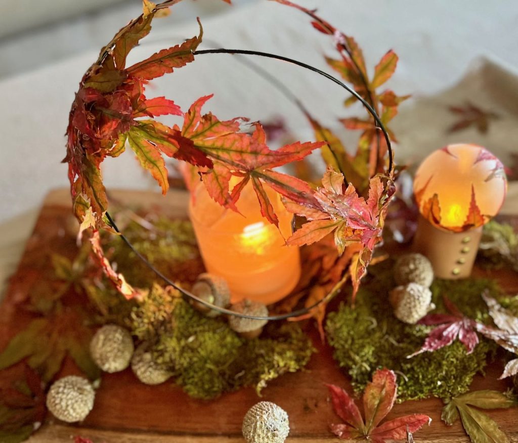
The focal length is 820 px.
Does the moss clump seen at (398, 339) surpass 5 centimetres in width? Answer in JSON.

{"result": true}

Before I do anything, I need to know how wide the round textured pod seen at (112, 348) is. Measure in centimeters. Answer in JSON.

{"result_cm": 2.9}

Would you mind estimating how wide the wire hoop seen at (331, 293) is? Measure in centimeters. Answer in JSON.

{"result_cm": 16.9}

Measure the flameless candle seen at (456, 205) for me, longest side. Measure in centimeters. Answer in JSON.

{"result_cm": 8.8}

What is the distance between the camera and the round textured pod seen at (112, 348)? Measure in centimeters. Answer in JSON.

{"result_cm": 55.1}

